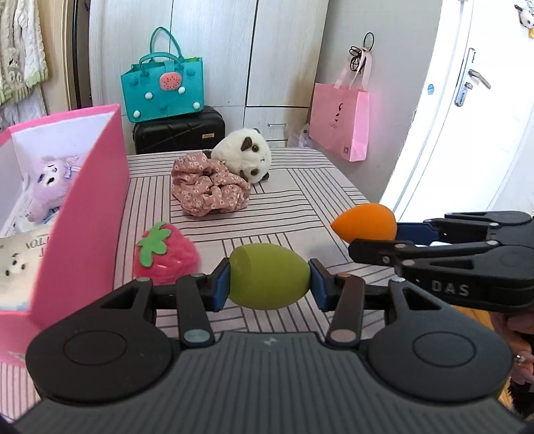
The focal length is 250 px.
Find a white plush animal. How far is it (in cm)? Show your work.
Location: (245, 155)
Edges: (227, 135), (257, 183)
Apparent size = sqrt((257 - 227)^2 + (183 - 135)^2) = 57 px
True size: about 7.7 cm
Depth = focal length * true size / apparent size = 250 * 7.7 / 57 = 33.8 cm
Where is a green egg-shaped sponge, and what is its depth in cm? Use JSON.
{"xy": [268, 279], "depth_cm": 12.4}
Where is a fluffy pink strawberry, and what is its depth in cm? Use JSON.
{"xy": [165, 254], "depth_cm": 19.3}
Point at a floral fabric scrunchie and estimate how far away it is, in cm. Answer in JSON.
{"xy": [210, 188], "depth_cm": 29.0}
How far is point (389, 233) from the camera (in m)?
0.18
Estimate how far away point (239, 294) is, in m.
0.13
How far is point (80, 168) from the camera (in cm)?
14.4
